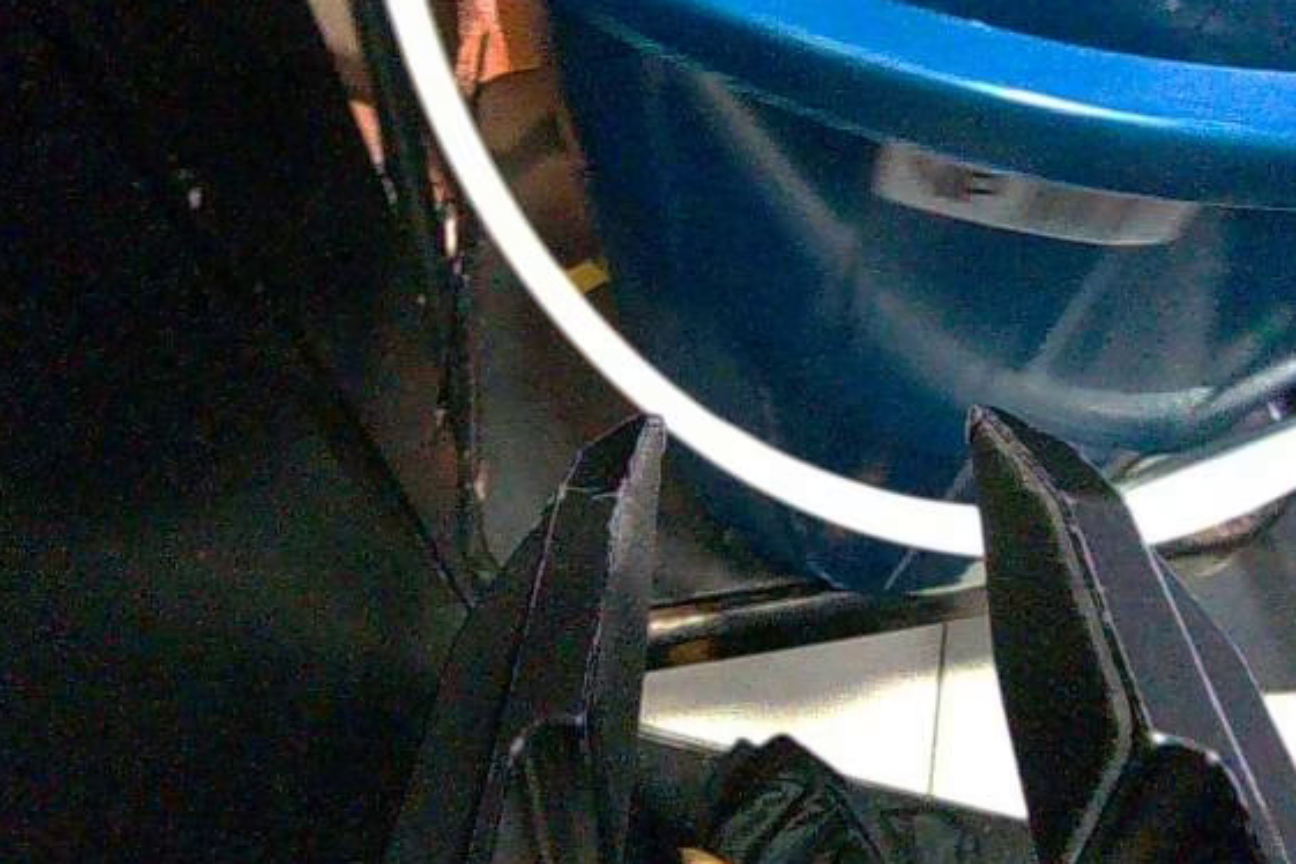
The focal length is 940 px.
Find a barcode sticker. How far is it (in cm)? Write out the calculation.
Pixel: (913, 179)
Edge pixels: (877, 169), (1179, 234)
Apparent size = sqrt((1179 - 877)**2 + (234 - 169)**2) = 309 px
Real size ~ 5.2 cm
Depth = focal length * real size / apparent size = 940 * 5.2 / 309 = 15.8 cm
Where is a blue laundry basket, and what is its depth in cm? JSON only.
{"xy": [1010, 93], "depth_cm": 12.8}
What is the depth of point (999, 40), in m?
0.132
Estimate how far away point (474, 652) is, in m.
0.074
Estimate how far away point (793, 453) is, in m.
0.289
